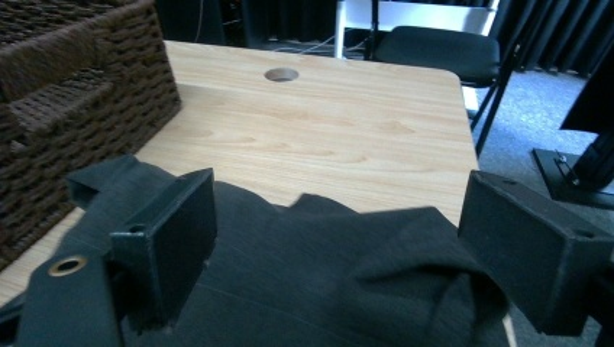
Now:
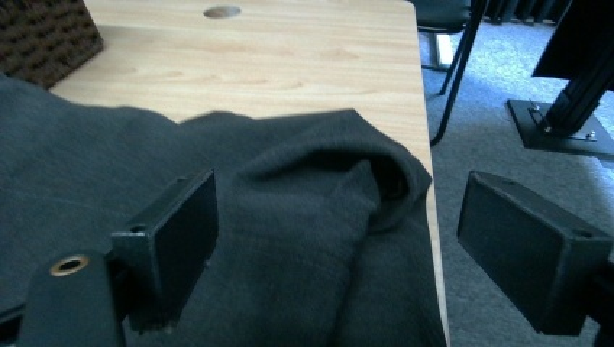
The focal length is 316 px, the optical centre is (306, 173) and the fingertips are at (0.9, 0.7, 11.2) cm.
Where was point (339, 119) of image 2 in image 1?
[426, 219]
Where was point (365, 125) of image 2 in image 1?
[450, 226]
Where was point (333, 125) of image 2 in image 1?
[423, 226]
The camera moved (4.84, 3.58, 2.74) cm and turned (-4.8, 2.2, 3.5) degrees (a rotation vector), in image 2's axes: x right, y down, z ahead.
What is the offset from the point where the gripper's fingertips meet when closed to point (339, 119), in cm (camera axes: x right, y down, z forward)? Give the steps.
In image 1: (426, 219)
Lens distortion: small
Corrected for the turn = (426, 219) rotated by (4.8, -2.2, -3.5) degrees = (413, 185)
Disparity in x = 413 - 339 = 74 px
Pixels from centre = 413 - 306 = 107 px
Depth = (focal length * move right - pixels from centre * move ahead) / disparity = (316 * 4.84 - 107 * 2.74) / 74 = (1529.44 - 293.18) / 74 = 1236.26 / 74 = 16.7 cm
Right of the camera = (x - centre x) * depth / focal length = (339 - 306) * 16.7 / 316 = 1.7 cm
Down from the camera = (y - centre y) * depth / focal length = (119 - 173) * 16.7 / 316 = -2.9 cm
Offset = (right, down, depth) - fingertips = (1.7, -2.9, 16.7) - (0.9, 0.7, 11.2) = (0.8, -3.6, 5.5) cm
Between the fingers? no
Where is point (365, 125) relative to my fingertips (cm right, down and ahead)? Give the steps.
In image 1: (450, 226)
Lens distortion: small
Corrected for the turn = (450, 226) rotated by (4.8, -2.2, -3.5) degrees = (436, 190)
Disparity in x = 436 - 365 = 71 px
Pixels from centre = 436 - 306 = 130 px
Depth = (focal length * move right - pixels from centre * move ahead) / disparity = (316 * 4.84 - 130 * 2.74) / 71 = (1529.44 - 356.2) / 71 = 1173.24 / 71 = 16.5 cm
Right of the camera = (x - centre x) * depth / focal length = (365 - 306) * 16.5 / 316 = 3.1 cm
Down from the camera = (y - centre y) * depth / focal length = (125 - 173) * 16.5 / 316 = -2.5 cm
Offset = (right, down, depth) - fingertips = (3.1, -2.5, 16.5) - (0.9, 0.7, 11.2) = (2.2, -3.2, 5.3) cm
Between the fingers? no
